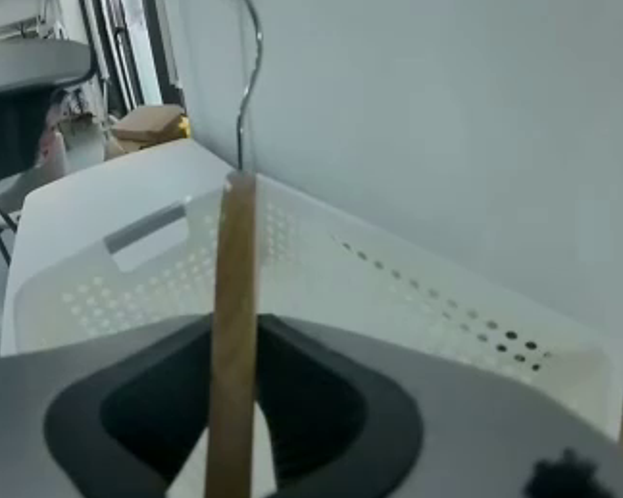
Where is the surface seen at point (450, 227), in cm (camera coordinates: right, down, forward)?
(25.7, -3.1, 53.6)

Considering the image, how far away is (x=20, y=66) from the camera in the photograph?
0.091 metres

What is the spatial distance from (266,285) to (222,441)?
32.5 centimetres

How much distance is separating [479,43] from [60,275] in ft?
1.850

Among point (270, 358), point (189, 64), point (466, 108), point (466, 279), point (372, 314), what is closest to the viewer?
point (270, 358)

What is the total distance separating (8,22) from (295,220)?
5.704 metres

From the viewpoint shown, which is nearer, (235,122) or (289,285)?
(289,285)

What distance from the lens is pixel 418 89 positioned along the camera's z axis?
1.394 ft

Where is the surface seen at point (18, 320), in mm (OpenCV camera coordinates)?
(-216, 72, 159)

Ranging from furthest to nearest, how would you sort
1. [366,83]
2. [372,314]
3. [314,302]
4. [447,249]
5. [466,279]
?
[447,249] > [366,83] > [314,302] > [372,314] > [466,279]

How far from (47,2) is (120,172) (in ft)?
14.937

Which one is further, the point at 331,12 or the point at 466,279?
the point at 331,12

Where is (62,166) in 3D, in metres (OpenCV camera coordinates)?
(-1.190, -0.342, 1.036)

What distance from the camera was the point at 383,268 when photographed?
259 millimetres

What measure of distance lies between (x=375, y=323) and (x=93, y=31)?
4.152 meters

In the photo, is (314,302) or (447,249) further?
(447,249)

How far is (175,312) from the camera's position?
1.023ft

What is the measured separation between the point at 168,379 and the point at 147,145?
106.6 centimetres

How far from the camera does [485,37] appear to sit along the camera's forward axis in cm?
31.6

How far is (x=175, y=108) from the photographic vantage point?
3.183 ft

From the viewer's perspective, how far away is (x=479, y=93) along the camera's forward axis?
371 mm

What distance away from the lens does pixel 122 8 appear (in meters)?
1.480

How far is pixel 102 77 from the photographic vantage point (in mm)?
2378
